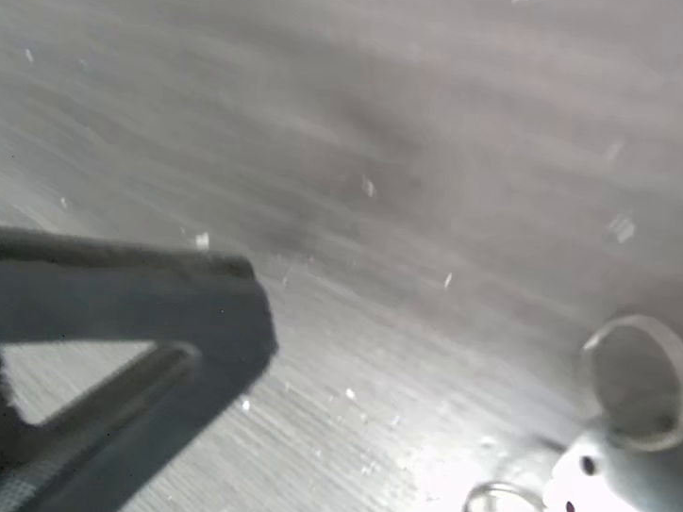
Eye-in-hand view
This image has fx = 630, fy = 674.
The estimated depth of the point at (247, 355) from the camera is 4.6 in.
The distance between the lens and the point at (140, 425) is 4.4 in.
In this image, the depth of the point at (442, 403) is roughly 5.8 in.
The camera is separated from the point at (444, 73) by 5.6 in.
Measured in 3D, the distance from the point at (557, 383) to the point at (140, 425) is 3.2 in.
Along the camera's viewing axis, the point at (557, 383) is 5.2 in out.
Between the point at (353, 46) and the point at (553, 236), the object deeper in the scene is the point at (353, 46).
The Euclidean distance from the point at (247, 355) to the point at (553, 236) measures 2.6 in.
